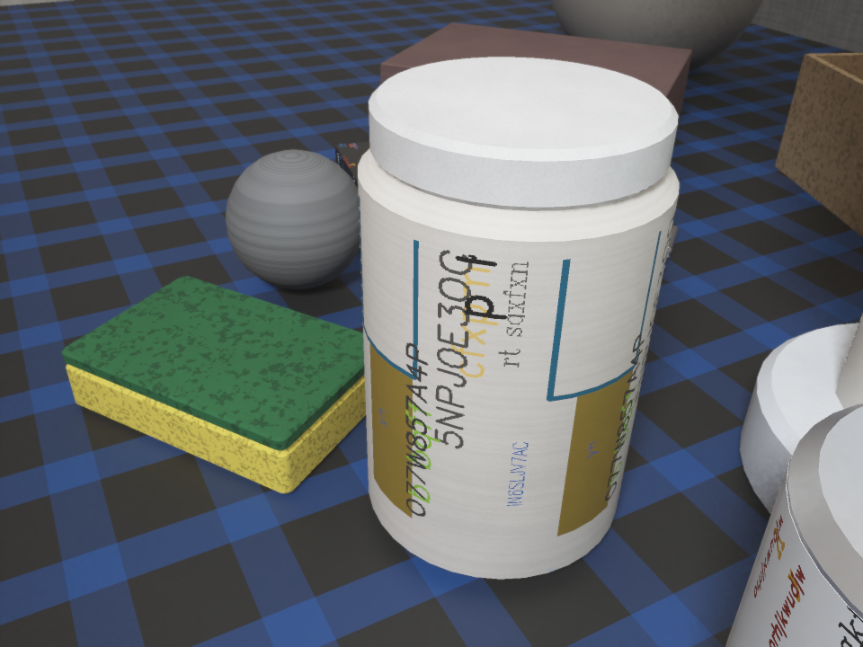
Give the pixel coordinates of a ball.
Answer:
(294,219)

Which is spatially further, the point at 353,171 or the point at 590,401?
the point at 353,171

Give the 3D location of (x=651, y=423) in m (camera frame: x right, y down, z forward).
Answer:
(0.087, 0.040, 0.320)

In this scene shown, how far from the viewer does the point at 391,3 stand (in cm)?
96.4

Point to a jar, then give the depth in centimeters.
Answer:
(509, 303), 19.4 centimeters

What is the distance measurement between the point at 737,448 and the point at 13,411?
0.28 m

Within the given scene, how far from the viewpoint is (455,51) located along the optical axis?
560 mm

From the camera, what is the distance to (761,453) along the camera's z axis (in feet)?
0.91

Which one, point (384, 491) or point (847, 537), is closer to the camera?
point (847, 537)

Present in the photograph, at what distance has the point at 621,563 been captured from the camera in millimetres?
261

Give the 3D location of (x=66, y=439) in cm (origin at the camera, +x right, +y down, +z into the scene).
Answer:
(-13.8, 4.4, 30.6)

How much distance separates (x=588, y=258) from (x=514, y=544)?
0.313 ft

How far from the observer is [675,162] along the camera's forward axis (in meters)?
0.55

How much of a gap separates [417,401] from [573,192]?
73 mm

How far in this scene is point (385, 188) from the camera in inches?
7.93

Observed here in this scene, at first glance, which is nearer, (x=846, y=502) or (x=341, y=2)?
(x=846, y=502)

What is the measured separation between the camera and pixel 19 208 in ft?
1.56

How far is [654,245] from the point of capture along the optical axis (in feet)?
0.66

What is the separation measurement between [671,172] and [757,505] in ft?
0.44
